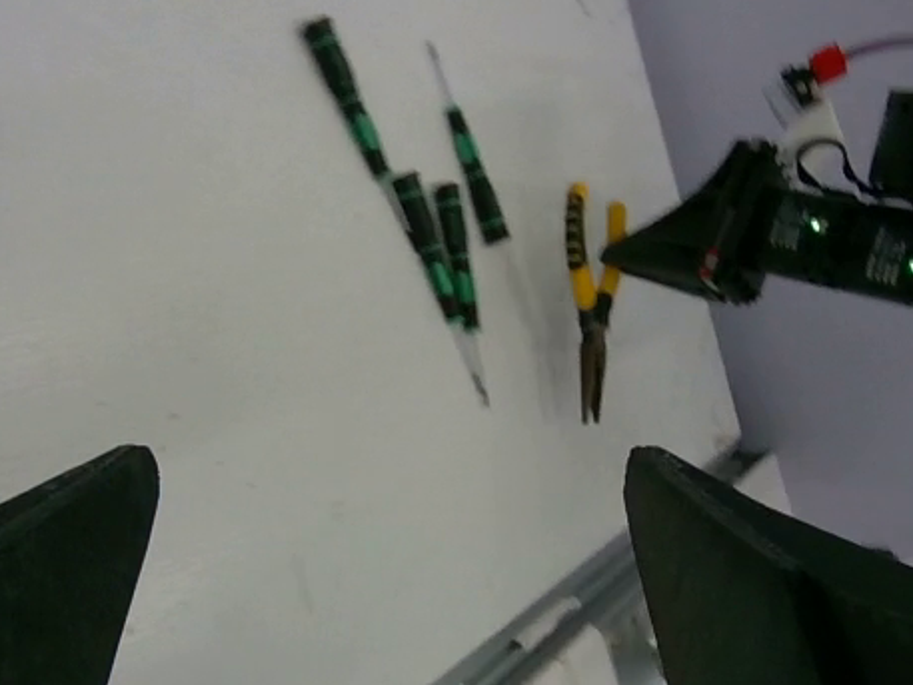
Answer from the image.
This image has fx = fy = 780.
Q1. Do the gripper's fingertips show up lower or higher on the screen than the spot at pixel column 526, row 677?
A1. The gripper's fingertips are higher in the picture.

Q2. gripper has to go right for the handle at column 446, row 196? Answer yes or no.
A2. yes

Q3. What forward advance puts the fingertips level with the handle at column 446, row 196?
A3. I'd say 32.1 cm.

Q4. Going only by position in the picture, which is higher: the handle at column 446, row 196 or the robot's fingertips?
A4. In the picture, the handle at column 446, row 196 appears higher than the robot's fingertips.

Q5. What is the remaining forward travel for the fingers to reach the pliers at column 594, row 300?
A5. 30.3 cm ahead.

